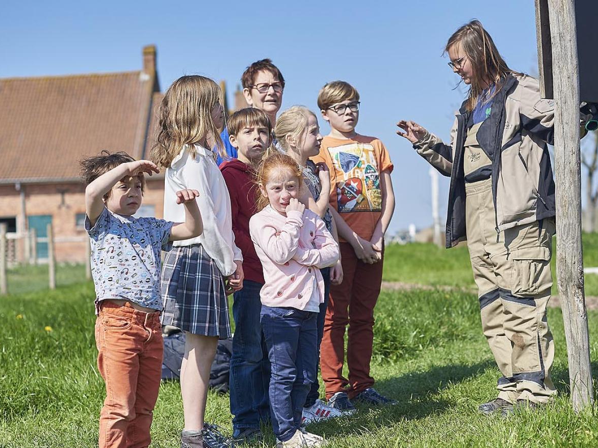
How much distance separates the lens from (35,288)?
16257mm

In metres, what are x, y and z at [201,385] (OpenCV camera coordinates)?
(-0.50, 0.83, 3.93)

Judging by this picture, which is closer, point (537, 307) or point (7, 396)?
point (537, 307)

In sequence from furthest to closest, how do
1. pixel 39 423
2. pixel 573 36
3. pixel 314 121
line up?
1. pixel 39 423
2. pixel 314 121
3. pixel 573 36

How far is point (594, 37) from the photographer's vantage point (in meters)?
3.70

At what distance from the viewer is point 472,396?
479cm

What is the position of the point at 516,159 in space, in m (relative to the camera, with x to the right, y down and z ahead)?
(1.21, -0.36, 4.15)

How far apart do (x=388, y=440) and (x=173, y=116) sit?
196 cm

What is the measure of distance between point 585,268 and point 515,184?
13.9 m

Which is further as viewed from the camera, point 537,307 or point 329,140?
point 329,140

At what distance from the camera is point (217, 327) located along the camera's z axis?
3875mm

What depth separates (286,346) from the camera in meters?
3.82

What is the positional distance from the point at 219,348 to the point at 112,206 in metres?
2.35

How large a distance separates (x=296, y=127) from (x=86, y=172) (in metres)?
1.26

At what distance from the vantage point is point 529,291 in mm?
4114

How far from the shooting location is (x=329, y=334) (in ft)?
16.1

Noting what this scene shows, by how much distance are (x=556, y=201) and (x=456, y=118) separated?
45.6 inches

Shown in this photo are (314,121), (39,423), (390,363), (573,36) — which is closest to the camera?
(573,36)

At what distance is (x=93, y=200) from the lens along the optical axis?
11.2 feet

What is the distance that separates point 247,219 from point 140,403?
1.17m

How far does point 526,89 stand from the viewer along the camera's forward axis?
4211 millimetres

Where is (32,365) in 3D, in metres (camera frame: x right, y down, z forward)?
(-2.15, 1.15, 6.29)

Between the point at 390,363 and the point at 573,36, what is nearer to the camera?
the point at 573,36
